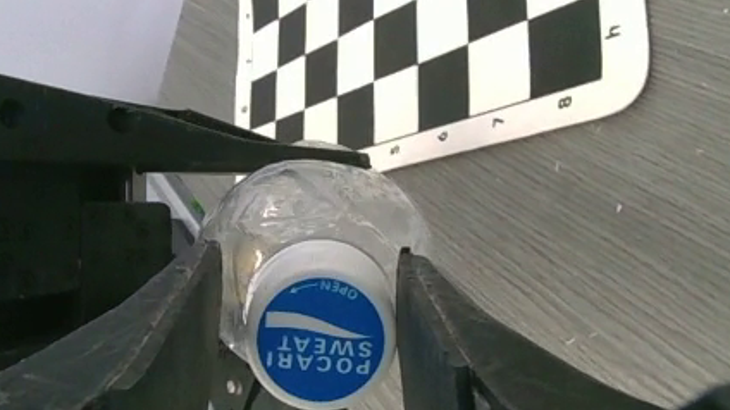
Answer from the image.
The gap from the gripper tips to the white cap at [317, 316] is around 13 millimeters.
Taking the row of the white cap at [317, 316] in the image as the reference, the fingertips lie above it.
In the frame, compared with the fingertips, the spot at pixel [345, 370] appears lower.
